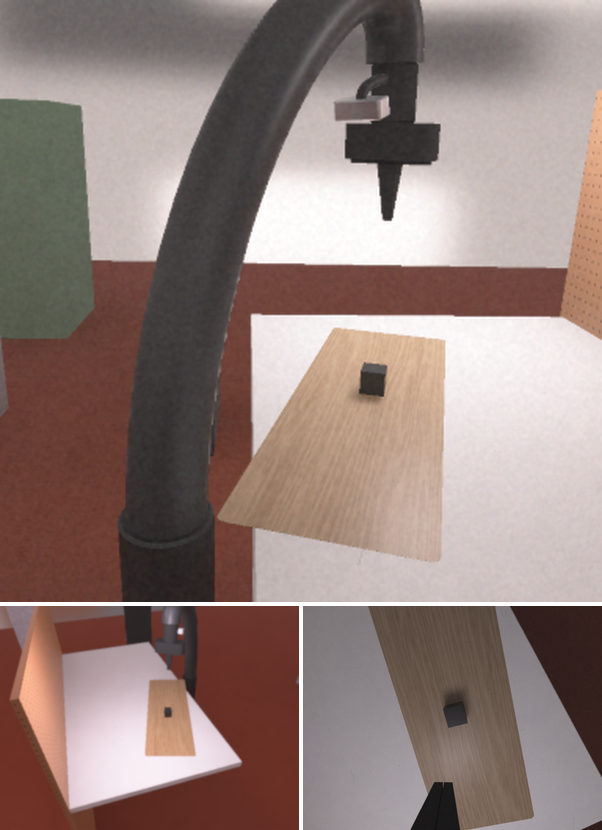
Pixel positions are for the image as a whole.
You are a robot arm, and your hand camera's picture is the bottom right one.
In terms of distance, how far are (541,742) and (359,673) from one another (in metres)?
0.388

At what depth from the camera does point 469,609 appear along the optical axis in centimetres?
35.4

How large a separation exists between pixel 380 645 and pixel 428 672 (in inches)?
4.05

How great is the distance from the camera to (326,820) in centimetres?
47.6

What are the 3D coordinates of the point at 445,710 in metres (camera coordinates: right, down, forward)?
(-0.013, -0.014, 0.362)

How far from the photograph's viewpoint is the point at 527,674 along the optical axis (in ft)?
1.235

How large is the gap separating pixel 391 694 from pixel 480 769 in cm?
24.1

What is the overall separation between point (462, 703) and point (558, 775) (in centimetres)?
26.2

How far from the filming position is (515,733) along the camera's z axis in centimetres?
40.5

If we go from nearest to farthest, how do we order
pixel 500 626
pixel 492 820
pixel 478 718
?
pixel 500 626
pixel 478 718
pixel 492 820

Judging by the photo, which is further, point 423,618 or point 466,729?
point 466,729

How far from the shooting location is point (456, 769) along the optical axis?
0.430 m

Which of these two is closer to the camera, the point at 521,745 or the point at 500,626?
the point at 500,626

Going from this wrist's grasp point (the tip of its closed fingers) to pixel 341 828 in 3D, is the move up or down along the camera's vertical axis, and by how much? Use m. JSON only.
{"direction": "down", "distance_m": 0.216}

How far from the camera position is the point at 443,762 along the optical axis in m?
0.427

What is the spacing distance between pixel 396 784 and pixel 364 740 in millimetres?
121

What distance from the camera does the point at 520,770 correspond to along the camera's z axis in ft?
1.390

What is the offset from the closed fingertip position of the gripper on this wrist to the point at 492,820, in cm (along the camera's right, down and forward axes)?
(9.8, 18.4, 30.8)

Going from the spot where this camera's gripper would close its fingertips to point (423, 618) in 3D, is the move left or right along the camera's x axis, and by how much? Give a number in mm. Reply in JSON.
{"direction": "left", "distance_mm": 45}

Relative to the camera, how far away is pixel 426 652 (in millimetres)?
374

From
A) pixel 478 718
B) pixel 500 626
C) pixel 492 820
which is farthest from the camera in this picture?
pixel 492 820

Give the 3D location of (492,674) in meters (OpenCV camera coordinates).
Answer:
(0.075, -0.083, 0.379)

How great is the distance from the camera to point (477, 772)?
0.429 m

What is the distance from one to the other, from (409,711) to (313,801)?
1.055ft

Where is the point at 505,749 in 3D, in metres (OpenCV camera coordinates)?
(0.111, 0.067, 0.414)

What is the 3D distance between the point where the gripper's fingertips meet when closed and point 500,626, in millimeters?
315

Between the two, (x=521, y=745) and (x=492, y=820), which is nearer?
(x=521, y=745)
